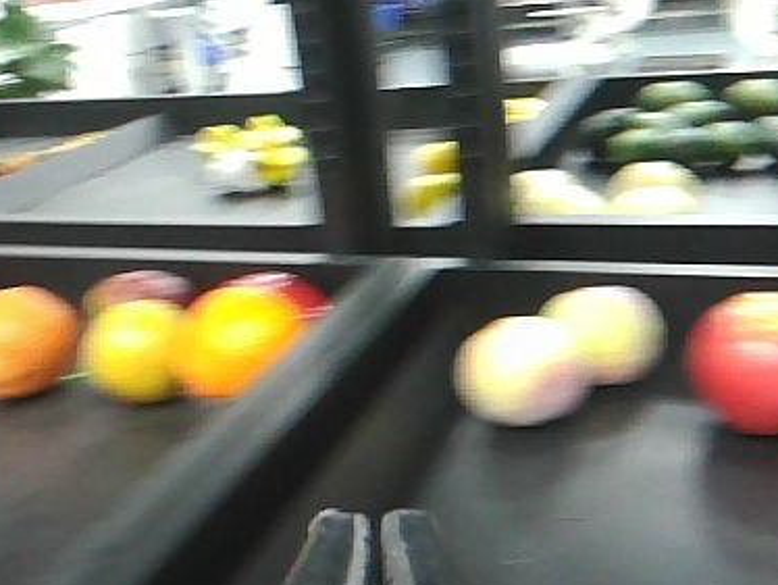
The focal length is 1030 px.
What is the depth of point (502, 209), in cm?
86.8
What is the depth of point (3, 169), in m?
1.61
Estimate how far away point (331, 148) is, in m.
0.90
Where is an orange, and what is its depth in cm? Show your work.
Location: (9, 342)
Endpoints: (10, 288), (10, 396)
Span in the image = 396 - 288 = 108 px
Physical span ≈ 9.0 cm
Distance from the camera = focal length × physical span / span in the image = 1030 × 9.0 / 108 = 85.8 cm
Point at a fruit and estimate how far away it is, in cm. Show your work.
Location: (776, 359)
Endpoints: (775, 292), (775, 434)
Span in the image = 434 - 292 = 142 px
Physical span ≈ 9.5 cm
Distance from the camera = focal length × physical span / span in the image = 1030 × 9.5 / 142 = 68.9 cm
